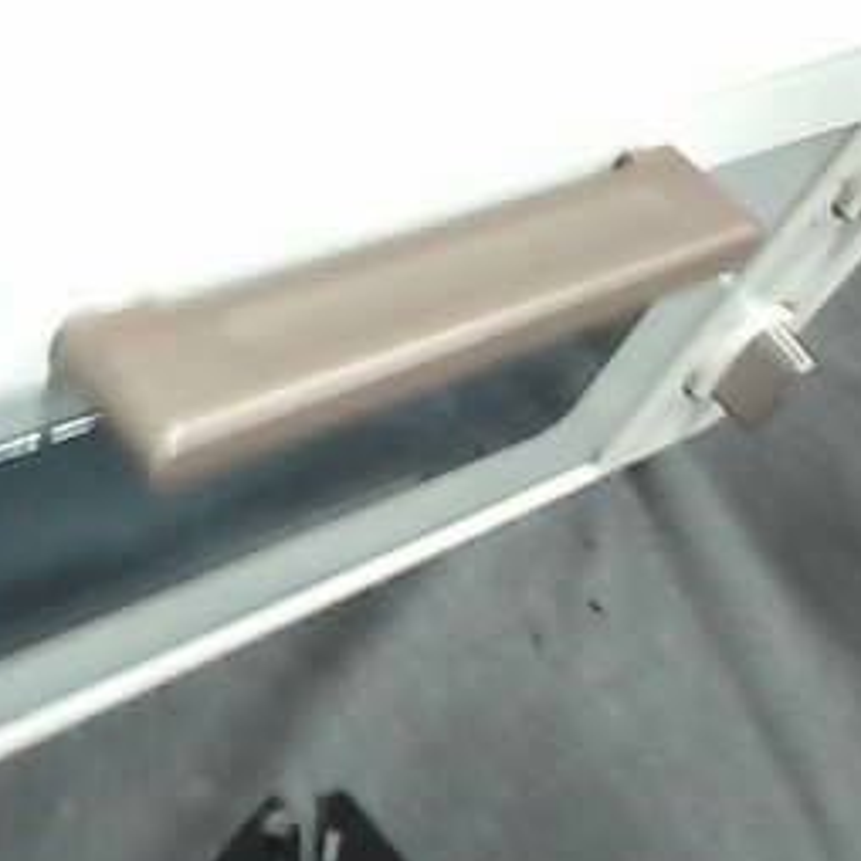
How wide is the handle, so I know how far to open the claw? 1.0 inches.
